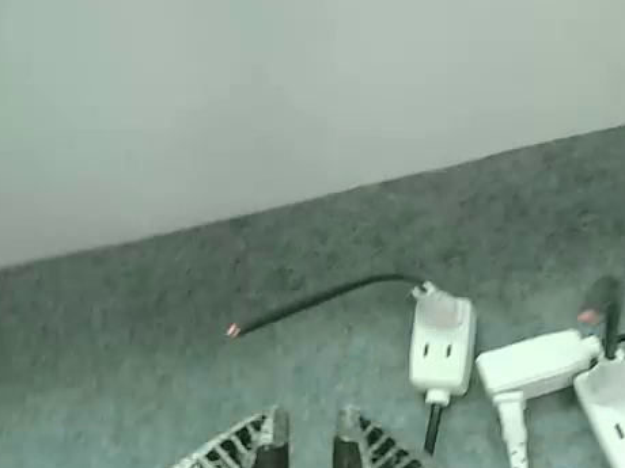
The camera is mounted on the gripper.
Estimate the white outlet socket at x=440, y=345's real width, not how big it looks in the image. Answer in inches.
1.3 inches

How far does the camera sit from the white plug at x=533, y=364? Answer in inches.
11.2 inches

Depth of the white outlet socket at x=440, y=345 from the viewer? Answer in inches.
12.4 inches

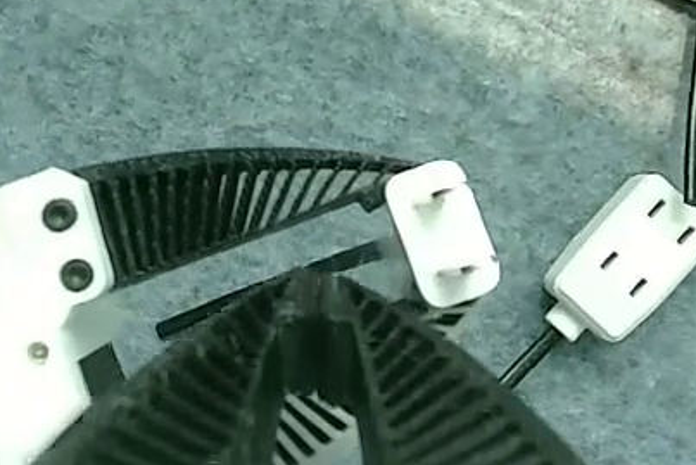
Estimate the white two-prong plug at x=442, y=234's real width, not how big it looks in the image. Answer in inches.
0.6 inches

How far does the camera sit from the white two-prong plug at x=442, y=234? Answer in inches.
5.5 inches

